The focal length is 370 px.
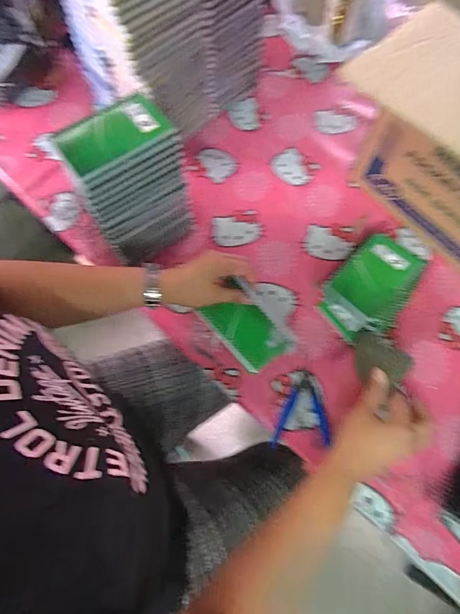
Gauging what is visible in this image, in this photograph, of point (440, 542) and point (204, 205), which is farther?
point (204, 205)

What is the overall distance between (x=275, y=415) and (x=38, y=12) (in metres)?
0.928

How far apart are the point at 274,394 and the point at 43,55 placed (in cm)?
74.9

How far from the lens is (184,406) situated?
0.574m

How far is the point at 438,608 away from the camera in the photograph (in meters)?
0.968

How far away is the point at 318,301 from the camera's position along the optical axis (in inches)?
23.43

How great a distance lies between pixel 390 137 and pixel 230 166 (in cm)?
27.5

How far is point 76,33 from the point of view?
0.621 m

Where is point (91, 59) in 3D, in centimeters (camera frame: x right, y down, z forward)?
(-23.5, -42.1, 63.5)

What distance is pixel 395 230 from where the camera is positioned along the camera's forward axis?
64.6cm

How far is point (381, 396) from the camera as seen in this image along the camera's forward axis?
0.455 metres

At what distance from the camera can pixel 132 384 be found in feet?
1.831

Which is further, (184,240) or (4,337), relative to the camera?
(184,240)

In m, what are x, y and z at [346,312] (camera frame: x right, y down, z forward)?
(0.180, 0.008, 0.577)

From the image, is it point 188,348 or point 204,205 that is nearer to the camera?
point 188,348

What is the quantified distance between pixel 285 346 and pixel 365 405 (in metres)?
0.138

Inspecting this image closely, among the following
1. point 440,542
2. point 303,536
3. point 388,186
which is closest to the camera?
point 303,536

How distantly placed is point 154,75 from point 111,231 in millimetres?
257

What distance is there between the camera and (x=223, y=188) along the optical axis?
2.225 feet

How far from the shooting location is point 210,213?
2.151 feet

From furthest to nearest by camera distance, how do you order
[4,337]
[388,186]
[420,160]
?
1. [388,186]
2. [420,160]
3. [4,337]

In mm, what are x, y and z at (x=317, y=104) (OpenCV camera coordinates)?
(175, -403, 744)

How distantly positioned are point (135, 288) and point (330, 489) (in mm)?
325
